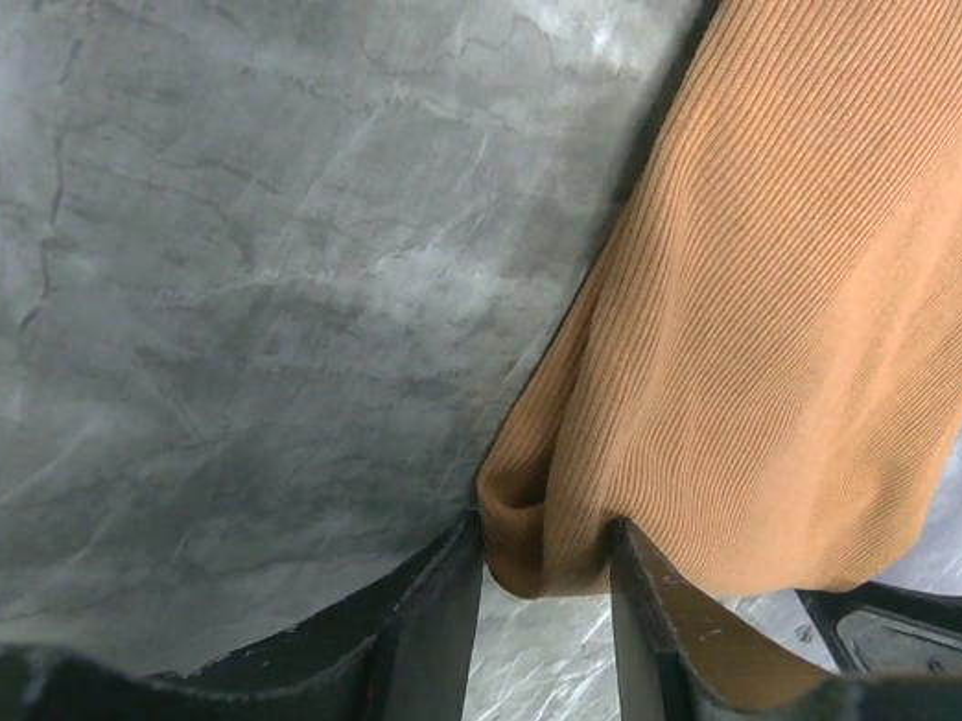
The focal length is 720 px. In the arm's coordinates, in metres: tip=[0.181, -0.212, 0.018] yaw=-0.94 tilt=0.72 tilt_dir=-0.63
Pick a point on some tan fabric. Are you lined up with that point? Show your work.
Tan fabric: pixel (874, 179)
Where the gripper would land if lowered straight down: (541, 533)
Offset right in the picture ≈ 0.070 m
Offset up in the picture ≈ 0.062 m
Picture right, in the arm's axes = (cos(yaw), sin(yaw)) = (cos(-0.94), sin(-0.94)) = (0.590, -0.808)
Picture up, in the arm's axes = (-sin(yaw), cos(yaw)) = (0.808, 0.590)
Move = offset right · picture right + offset up · picture up = 0.070 · (0.590, -0.808) + 0.062 · (0.808, 0.590) = (0.091, -0.020) m
New position = tip + move = (0.181, -0.212) + (0.091, -0.020) = (0.272, -0.232) m
Length of the move = √(0.091² + (-0.020)²) = 0.093 m
Lined up (within 0.02 m)? 0.093 ≥ 0.02, so no
